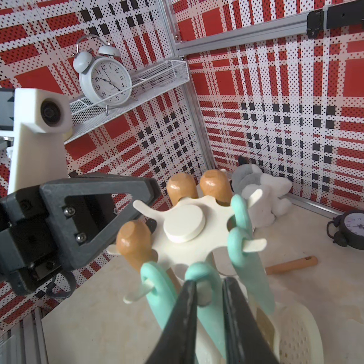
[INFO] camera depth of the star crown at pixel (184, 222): 13.4 centimetres.
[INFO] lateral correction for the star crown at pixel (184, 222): Left.
